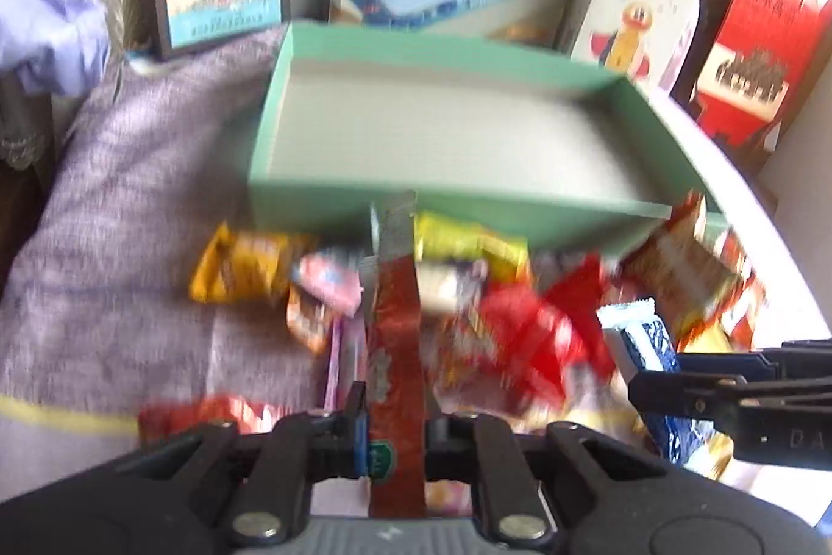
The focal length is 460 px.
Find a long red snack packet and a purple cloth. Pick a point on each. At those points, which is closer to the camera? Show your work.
Long red snack packet: at (396, 332), depth ≈ 13.4 cm
Purple cloth: at (128, 271), depth ≈ 26.8 cm
Depths: 13.4 < 26.8
Answer: long red snack packet
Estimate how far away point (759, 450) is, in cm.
10.6
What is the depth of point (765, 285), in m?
0.348
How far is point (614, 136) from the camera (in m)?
0.441
